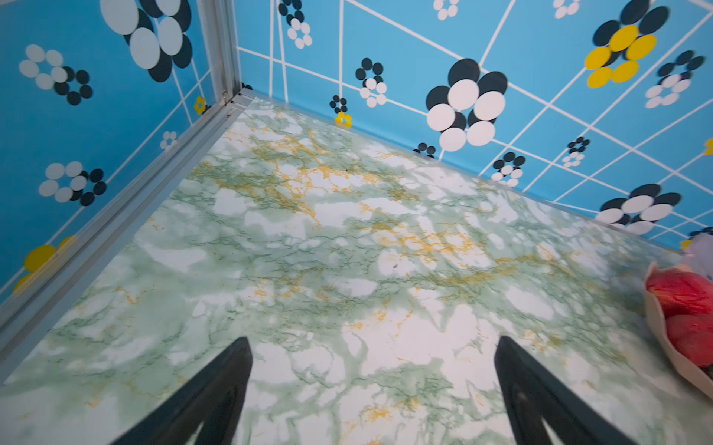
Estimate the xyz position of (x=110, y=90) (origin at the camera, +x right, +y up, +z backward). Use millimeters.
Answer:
(-317, 130, -300)

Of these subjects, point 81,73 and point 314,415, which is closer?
point 314,415

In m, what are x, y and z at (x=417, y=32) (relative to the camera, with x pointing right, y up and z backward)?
(0.075, 0.271, -0.415)

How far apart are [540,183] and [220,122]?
68.6cm

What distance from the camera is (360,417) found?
0.832 ft

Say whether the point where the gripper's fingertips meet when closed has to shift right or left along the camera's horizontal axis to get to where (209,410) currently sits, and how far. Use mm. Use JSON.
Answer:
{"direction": "left", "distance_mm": 48}

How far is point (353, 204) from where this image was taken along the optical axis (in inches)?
16.00

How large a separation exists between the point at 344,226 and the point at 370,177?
0.381 feet

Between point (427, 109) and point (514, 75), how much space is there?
0.513 feet

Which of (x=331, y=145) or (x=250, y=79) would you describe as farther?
(x=250, y=79)

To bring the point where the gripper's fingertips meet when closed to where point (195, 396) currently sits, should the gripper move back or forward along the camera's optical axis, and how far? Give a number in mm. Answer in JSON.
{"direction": "back", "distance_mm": 28}

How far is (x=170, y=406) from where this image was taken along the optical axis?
0.200ft

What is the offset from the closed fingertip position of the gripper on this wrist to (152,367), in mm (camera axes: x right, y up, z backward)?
(-202, -88, -136)

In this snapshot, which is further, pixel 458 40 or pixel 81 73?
pixel 458 40

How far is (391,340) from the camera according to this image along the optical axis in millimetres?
305

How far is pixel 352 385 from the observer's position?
0.267m

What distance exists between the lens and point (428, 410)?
27.4cm

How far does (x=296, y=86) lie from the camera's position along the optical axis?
505mm

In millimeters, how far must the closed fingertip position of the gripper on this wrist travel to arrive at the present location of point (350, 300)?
233

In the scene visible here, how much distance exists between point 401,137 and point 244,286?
41.1 centimetres

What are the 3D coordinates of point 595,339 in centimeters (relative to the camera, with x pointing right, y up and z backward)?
(35.1, -19.7, -39.4)

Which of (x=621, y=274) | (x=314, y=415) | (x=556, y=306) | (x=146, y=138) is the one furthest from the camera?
(x=621, y=274)

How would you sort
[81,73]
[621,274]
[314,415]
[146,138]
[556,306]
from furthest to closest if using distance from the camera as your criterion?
1. [621,274]
2. [556,306]
3. [146,138]
4. [81,73]
5. [314,415]

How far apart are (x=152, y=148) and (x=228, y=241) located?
0.706ft

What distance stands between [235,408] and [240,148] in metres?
0.393

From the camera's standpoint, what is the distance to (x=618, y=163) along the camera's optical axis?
52.6 cm

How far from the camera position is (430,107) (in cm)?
49.9
